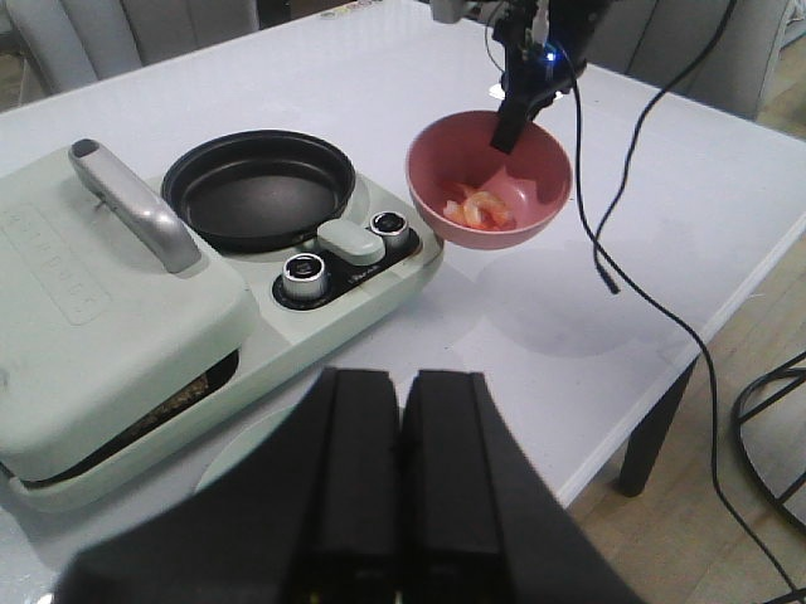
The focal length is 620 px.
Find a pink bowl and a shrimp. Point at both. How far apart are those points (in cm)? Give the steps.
Pink bowl: at (451, 151), depth ≈ 53.5 cm
Shrimp: at (482, 213), depth ≈ 52.7 cm
Offset in the image plane ≈ 6.0 cm
Depth offset = 53.5 - 52.7 = 0.8 cm
Total distance = √(offset in the image plane² + depth offset²) = √(6.0² + 0.8²) = 6.1 cm
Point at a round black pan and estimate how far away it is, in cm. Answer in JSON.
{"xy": [256, 191], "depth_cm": 57.7}
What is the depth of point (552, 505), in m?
0.08
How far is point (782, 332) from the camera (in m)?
1.61
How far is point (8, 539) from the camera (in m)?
0.39
